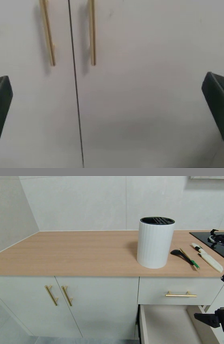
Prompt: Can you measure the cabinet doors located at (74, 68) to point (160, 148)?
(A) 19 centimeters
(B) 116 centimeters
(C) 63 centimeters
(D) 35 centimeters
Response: (D)

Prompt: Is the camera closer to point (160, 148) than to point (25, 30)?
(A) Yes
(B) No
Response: (B)

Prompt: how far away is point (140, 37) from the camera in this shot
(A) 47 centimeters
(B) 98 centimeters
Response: (A)

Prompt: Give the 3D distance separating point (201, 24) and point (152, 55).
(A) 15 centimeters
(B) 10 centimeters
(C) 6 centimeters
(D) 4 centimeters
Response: (B)

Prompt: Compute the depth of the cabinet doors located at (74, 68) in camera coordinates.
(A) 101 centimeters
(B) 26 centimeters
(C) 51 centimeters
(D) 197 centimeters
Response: (C)

